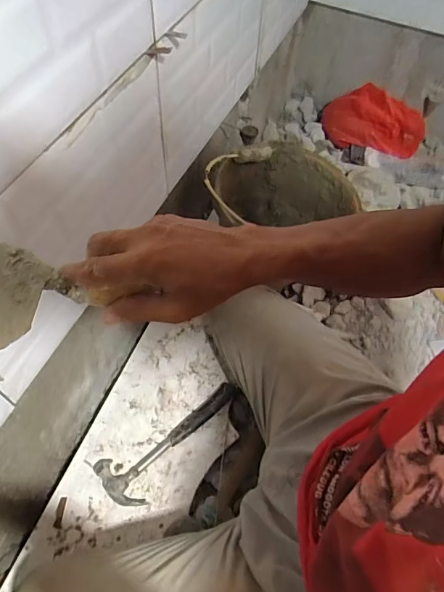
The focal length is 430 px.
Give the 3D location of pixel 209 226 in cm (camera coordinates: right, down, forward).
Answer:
(-1.1, -5.8, 36.4)

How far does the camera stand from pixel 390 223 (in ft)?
1.33

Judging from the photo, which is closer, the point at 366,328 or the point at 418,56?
the point at 366,328

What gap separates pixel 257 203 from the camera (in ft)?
3.19

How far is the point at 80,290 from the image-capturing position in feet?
1.14

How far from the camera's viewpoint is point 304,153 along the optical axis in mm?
879

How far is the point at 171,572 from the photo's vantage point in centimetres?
50.2

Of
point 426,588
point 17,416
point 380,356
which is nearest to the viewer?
point 426,588

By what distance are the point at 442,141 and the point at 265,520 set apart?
1.26 meters

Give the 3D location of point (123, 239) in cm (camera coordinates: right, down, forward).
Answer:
(-7.7, -4.5, 34.0)

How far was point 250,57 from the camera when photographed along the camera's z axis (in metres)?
0.91

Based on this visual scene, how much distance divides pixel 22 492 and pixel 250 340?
0.42 meters

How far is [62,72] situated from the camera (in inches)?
15.69

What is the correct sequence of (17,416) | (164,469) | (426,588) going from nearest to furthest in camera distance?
(426,588) < (17,416) < (164,469)

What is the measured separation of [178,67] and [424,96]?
0.93m

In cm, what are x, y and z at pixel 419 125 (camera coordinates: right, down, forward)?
(55.8, -48.0, 122.0)

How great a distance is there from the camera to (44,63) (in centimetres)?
37.3

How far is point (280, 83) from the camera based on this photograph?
122.7cm

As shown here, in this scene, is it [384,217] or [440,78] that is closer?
[384,217]

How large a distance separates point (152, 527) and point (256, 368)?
1.006 feet

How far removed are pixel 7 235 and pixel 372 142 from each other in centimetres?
114.6

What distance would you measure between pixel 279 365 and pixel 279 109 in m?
0.98

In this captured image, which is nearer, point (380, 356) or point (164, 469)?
point (164, 469)
